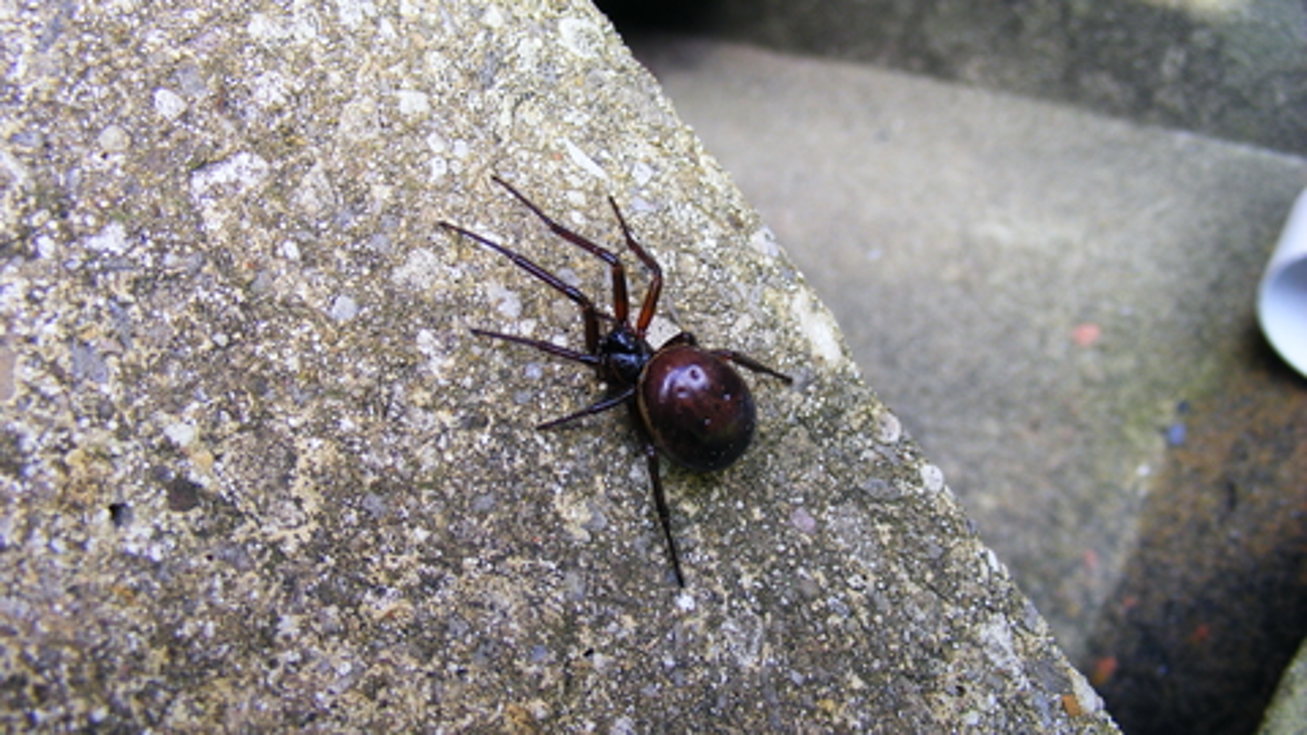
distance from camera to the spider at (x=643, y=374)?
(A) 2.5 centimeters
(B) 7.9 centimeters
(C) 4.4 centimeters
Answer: B
